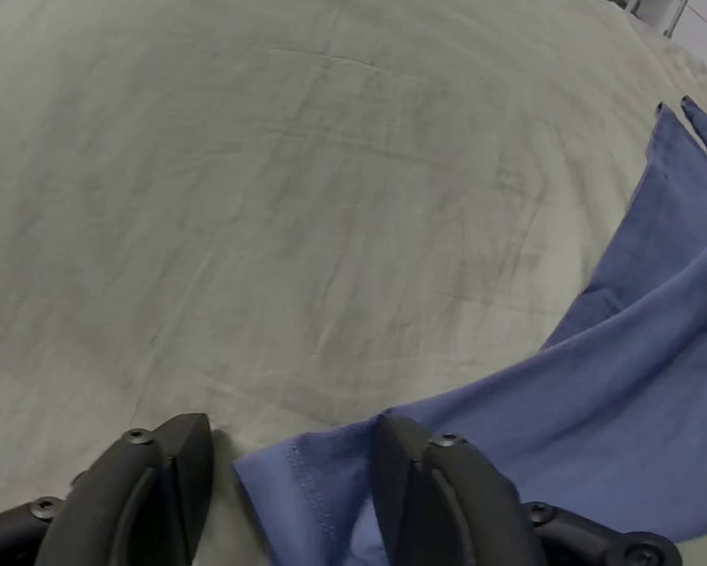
* **point (x=346, y=227) observed depth (centimeters):** 14.5
* **depth reading for point (x=500, y=149) (centimeters):** 18.2
* **range offset point (x=268, y=167) behind point (x=435, y=468) (centimeters):** 6.6
* **nearest pick (point (x=212, y=137), point (x=35, y=263)):** point (x=35, y=263)
